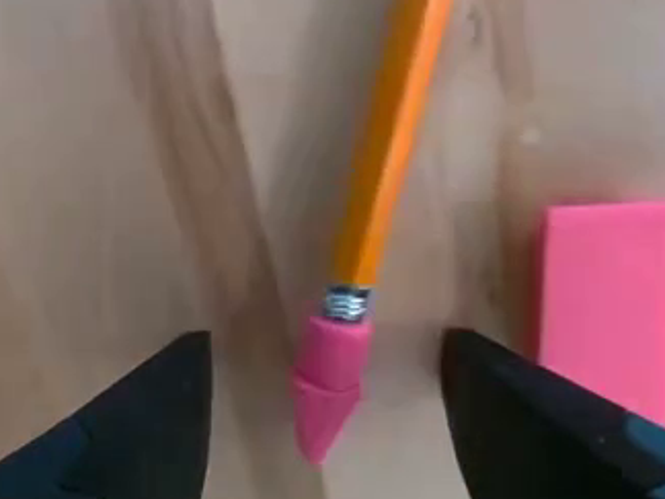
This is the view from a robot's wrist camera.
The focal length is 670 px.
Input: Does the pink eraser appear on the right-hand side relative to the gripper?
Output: Yes.
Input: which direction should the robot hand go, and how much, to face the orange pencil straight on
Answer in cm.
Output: right 0.7, then up 4.3
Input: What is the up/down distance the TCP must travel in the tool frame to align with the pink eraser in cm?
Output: up 1.3
